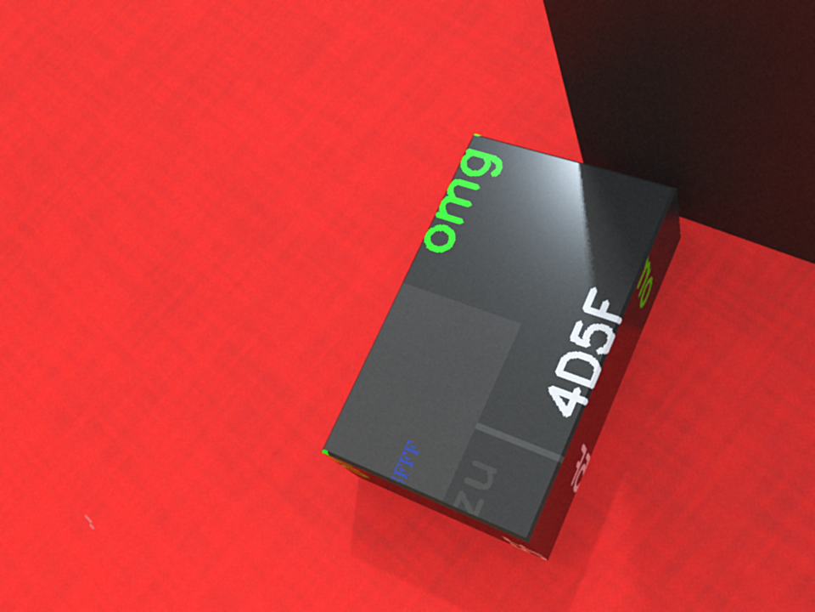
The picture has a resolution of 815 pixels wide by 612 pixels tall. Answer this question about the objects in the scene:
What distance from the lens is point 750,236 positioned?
0.885ft

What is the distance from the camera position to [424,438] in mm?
245

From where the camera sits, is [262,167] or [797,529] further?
[262,167]

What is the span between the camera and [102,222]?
0.337m

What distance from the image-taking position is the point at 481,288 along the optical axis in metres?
0.256

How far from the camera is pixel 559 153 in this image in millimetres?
299

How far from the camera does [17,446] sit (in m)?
0.314

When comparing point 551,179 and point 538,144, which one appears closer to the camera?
point 551,179

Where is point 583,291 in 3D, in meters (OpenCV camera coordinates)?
(0.043, -0.003, 0.248)

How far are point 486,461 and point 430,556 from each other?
0.135 feet

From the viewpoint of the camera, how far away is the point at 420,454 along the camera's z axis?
244 millimetres

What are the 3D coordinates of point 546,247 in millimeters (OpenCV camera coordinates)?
(35, -15, 255)

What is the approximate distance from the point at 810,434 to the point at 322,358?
0.134m

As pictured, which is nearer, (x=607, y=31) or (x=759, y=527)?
(x=607, y=31)

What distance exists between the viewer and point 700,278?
27.2cm

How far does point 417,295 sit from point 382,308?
0.037 meters

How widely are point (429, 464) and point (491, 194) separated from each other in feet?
0.240
